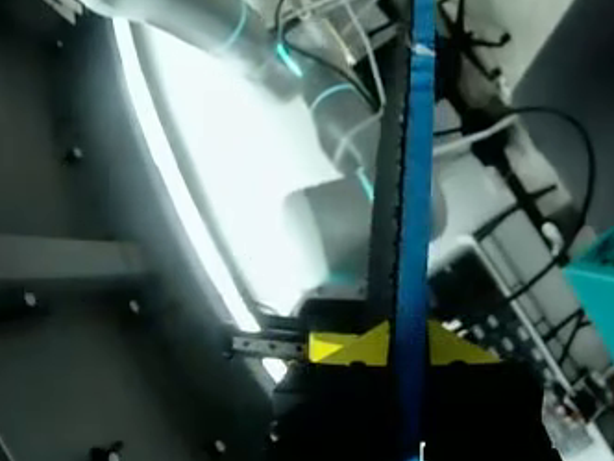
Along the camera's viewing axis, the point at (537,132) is 0.7 m out.
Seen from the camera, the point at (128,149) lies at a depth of 3.3 m.
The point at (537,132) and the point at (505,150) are 2.3 m apart.
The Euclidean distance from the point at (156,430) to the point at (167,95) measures 2.9 m.
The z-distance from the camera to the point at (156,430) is 2.4 m.
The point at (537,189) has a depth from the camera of 2.6 m.
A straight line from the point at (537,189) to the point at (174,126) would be 3.3 m long.
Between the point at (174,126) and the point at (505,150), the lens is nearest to the point at (505,150).
